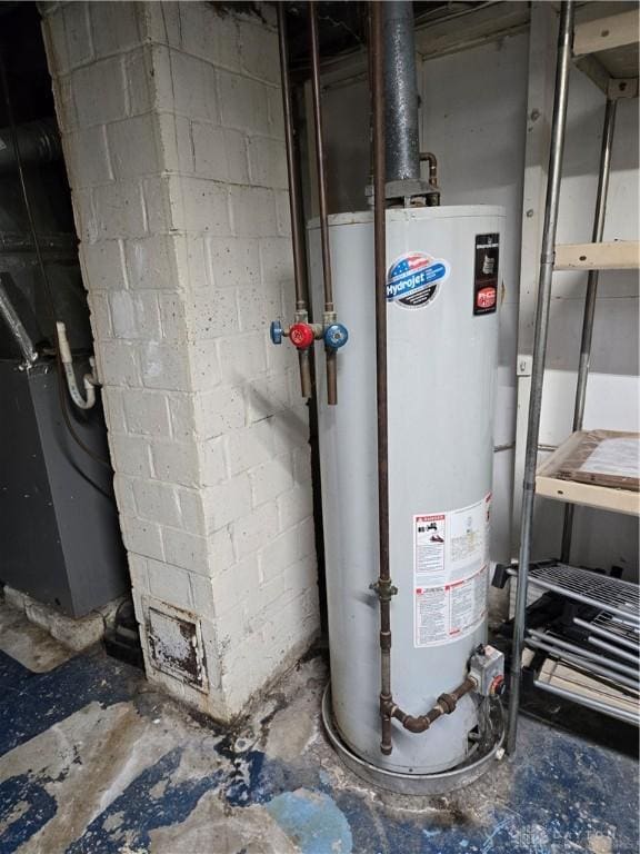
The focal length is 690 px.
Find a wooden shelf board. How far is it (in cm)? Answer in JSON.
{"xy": [579, 487], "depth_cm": 170.3}
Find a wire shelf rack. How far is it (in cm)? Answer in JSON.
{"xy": [589, 589], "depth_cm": 204.4}
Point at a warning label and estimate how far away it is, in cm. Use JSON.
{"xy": [450, 573], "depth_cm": 179.3}
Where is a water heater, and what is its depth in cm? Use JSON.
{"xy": [420, 473], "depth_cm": 171.1}
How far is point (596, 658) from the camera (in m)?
1.903
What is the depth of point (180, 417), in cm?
195.9
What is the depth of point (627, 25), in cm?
147.9
